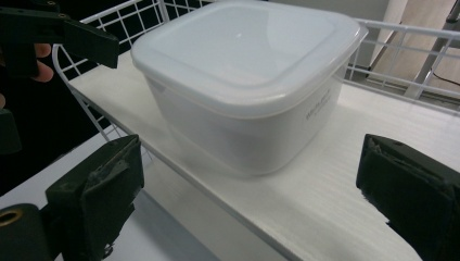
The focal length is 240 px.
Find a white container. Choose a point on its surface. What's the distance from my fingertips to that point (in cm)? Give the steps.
Where the fingertips would meet: pixel (248, 144), depth ~ 11.2 cm
White container: pixel (240, 63), depth ~ 13.2 cm
Forward = object depth - fingertip depth = 13.2 - 11.2 = 2.0 cm
Right of the fingertips ~ -0.3 cm
Down from the fingertips ~ -4.4 cm
Distance = sqrt(forward**2 + right**2 + down**2) = sqrt(2.0**2 + (-0.3)**2 + (-4.4)**2) = 4.8 cm
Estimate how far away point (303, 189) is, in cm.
13.8
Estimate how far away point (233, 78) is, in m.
0.12
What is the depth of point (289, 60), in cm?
12.9
